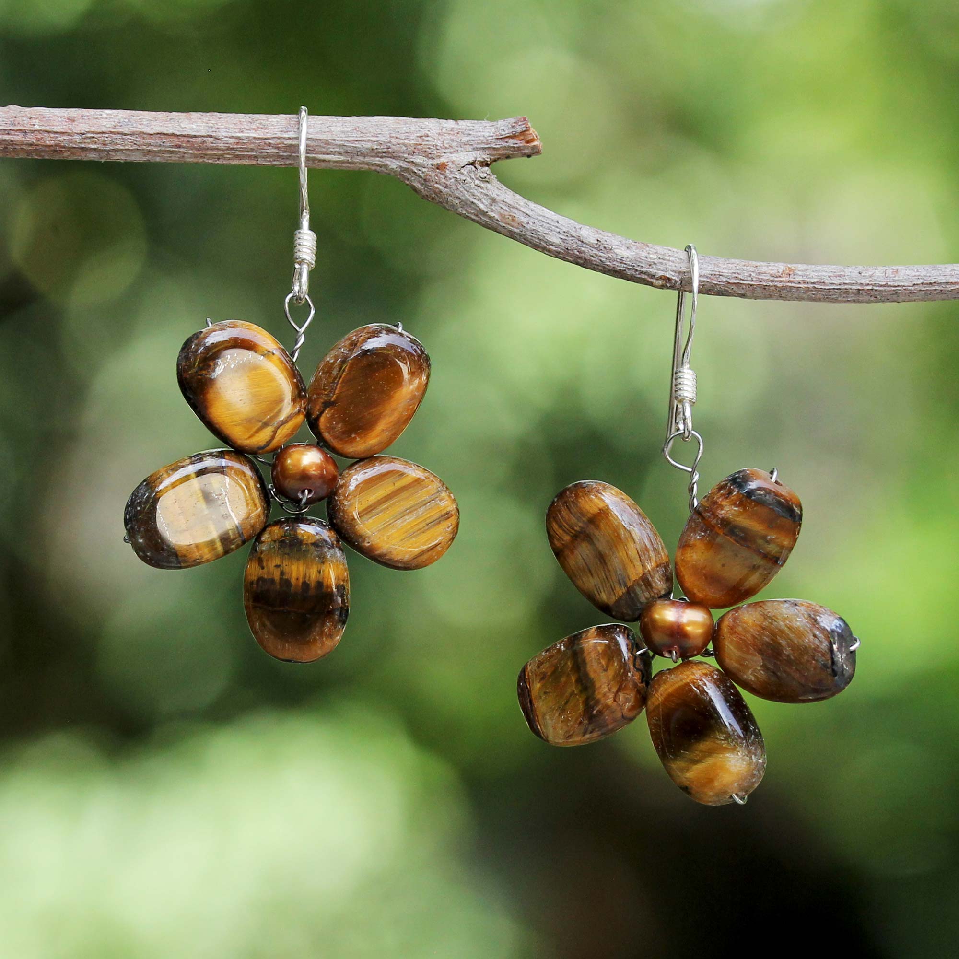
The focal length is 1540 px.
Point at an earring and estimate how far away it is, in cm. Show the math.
Pixel: (685, 625)
Endpoints: (685, 790), (689, 245)
Apparent span = sqrt((689 - 685)^2 + (790 - 245)^2) = 545 px
True span: about 4.9 cm
Depth = focal length * true span / apparent span = 1540 * 4.9 / 545 = 13.8 cm
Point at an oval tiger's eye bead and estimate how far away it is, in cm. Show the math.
Pixel: (196, 509)
Endpoints: (129, 540), (262, 480)
Apparent span = sqrt((262 - 129)^2 + (540 - 480)^2) = 146 px
True span: about 1.3 cm
Depth = focal length * true span / apparent span = 1540 * 1.3 / 146 = 13.7 cm
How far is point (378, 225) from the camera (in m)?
0.19
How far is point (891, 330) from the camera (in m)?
0.19
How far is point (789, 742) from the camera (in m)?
0.19
